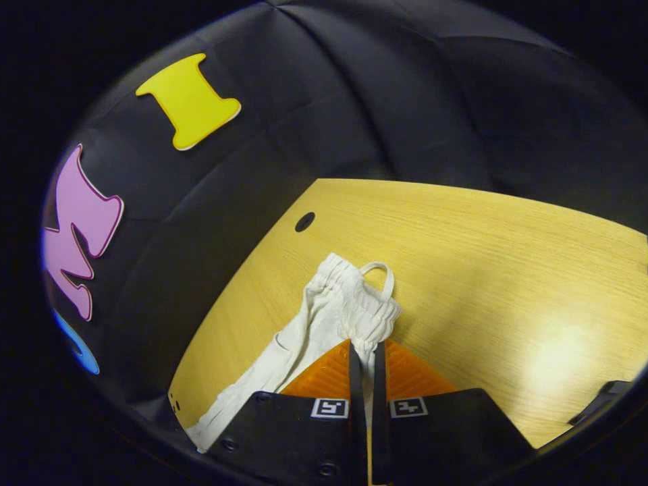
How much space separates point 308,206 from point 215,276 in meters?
0.32

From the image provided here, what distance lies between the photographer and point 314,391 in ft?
0.25

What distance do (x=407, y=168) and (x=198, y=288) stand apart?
2.303 ft

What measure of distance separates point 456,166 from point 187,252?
760mm

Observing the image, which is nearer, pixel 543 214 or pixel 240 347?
pixel 543 214

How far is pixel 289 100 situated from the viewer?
0.45 meters

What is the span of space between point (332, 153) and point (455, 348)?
0.59m

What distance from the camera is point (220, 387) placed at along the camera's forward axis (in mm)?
289

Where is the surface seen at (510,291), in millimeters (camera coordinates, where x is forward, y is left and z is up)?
(127, -153, -47)

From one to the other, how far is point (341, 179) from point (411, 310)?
0.40 metres

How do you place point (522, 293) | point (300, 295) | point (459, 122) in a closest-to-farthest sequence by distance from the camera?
point (522, 293), point (300, 295), point (459, 122)

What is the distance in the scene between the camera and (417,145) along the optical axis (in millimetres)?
505

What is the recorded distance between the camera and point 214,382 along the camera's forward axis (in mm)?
310

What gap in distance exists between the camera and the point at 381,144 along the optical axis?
556mm

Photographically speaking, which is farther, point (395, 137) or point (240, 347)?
point (395, 137)

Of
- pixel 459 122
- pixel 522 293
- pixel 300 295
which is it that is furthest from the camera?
pixel 459 122

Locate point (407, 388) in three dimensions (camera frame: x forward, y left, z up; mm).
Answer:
(70, -33, -73)

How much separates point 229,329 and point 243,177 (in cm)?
38.4

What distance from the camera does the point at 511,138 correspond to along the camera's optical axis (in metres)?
0.34

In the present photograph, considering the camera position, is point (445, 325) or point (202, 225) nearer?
point (445, 325)

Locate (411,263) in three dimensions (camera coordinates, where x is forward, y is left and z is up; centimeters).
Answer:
(22.1, -9.4, -2.5)

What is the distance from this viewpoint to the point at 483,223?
0.615 ft

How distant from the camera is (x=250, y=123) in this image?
42.8cm
